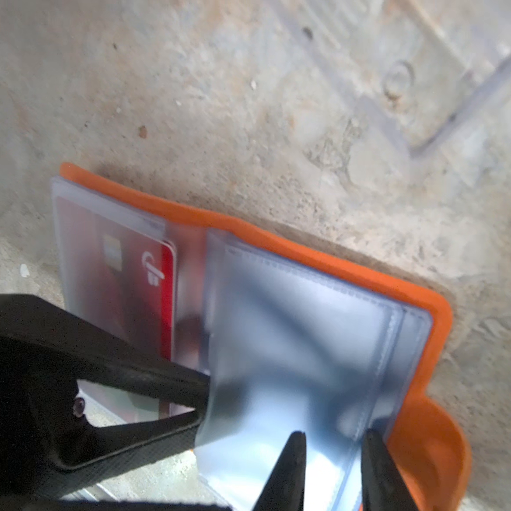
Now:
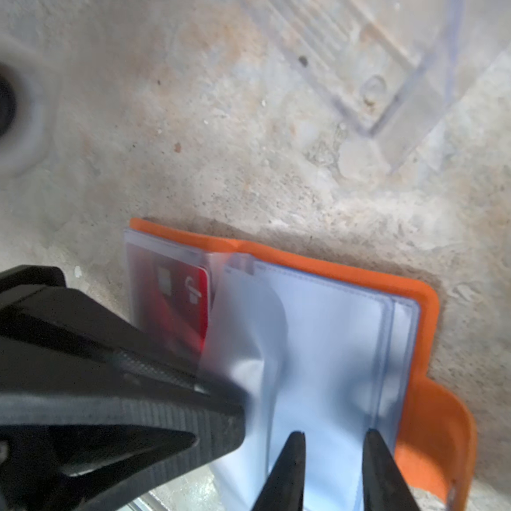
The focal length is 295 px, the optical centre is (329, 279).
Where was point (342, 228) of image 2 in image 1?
[350, 245]
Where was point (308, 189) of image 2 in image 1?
[309, 196]
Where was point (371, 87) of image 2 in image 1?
[394, 76]
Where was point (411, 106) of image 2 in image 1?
[445, 105]
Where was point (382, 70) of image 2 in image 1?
[410, 54]
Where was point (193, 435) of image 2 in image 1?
moved
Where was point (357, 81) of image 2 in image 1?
[376, 66]
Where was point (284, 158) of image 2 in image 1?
[279, 156]
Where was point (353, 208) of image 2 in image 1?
[365, 223]
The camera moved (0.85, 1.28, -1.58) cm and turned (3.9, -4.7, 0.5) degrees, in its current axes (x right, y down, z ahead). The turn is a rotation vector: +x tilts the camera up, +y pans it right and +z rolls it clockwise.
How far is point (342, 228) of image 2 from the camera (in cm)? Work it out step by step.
Match in image 1: (350, 245)
Lens distortion: small
Without the rotation = (350, 245) rotated by (-3.9, 4.7, -0.5) degrees = (374, 265)
Parallax in y = 265 − 228 = 37 px
Pixels from centre = 265 − 279 = -14 px
Depth = (focal length × move down − pixels from centre × move ahead) ÷ parallax = (295 × 1.28 − (-14) × (-1.58)) ÷ 37 = (377.6 − 22.12) ÷ 37 = 355.48 ÷ 37 = 9.6 cm
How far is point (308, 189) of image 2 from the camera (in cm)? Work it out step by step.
Match in image 1: (309, 196)
Lens distortion: small, but non-square pixels can throw off triangulation
Depth ≈ 10.3 cm
